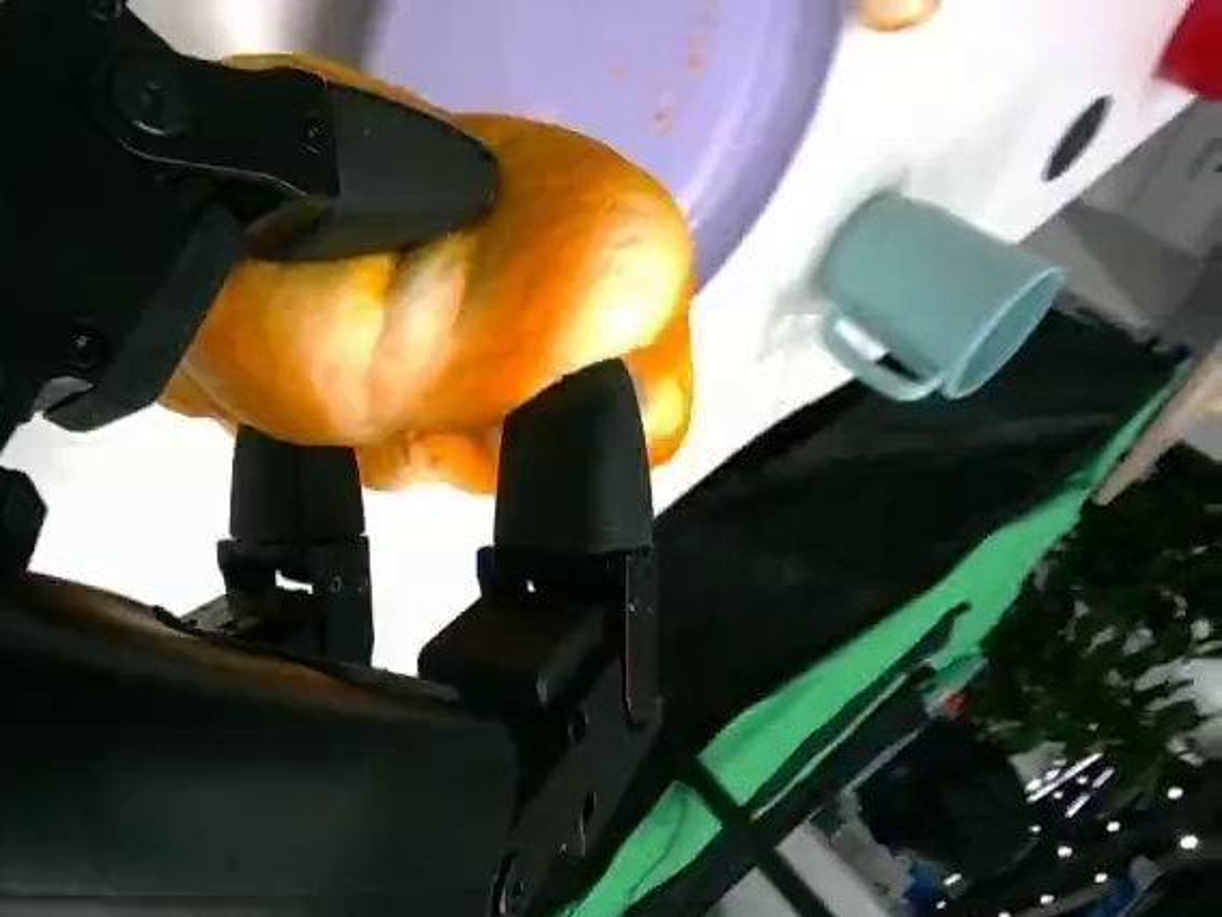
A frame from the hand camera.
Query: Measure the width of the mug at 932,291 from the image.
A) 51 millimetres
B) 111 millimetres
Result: B)
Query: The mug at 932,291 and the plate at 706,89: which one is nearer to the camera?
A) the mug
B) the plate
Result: B)
